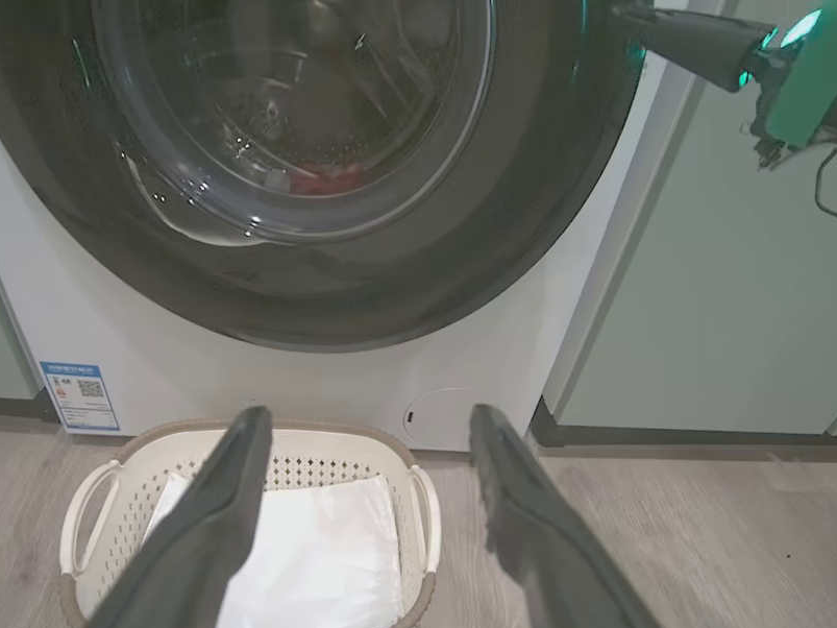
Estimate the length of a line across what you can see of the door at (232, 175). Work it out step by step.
Physical size ≈ 47.6 cm
Edges: (23, 175), (597, 175)
Size in pixels = 597 - 23 = 574 px
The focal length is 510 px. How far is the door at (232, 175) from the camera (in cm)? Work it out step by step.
Distance = focal length · physical size / size in pixels = 510 · 47.6 / 574 = 42.3 cm
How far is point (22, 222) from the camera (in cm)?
48.2
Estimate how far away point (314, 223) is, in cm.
49.2
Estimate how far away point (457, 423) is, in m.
0.673
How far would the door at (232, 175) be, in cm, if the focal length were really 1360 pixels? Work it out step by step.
Distance = focal length · physical size / size in pixels = 1360 · 47.6 / 574 = 112.8 cm
